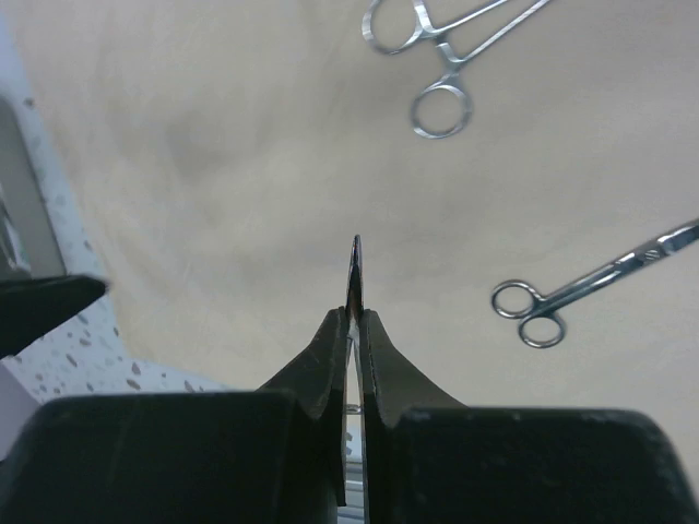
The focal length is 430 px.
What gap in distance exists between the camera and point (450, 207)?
247mm

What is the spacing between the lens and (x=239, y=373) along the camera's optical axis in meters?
0.408

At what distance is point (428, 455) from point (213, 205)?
0.306 m

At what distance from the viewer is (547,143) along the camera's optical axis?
0.211 metres

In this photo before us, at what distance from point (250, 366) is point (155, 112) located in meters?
0.226

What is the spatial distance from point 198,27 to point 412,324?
0.748 ft

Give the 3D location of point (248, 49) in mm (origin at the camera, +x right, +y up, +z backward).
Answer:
(-62, 124, -242)

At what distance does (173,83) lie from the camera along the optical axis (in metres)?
0.271

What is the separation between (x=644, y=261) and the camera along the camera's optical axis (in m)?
0.223

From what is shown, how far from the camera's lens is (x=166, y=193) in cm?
32.1

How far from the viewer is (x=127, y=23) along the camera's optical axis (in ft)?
0.853

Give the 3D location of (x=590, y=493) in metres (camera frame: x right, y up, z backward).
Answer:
(0.016, -0.016, -0.029)

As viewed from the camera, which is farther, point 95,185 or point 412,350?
point 95,185

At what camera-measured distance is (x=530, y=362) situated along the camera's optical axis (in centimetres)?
28.3

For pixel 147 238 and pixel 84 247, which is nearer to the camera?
pixel 147 238

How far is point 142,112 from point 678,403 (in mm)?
393

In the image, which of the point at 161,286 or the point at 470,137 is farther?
the point at 161,286
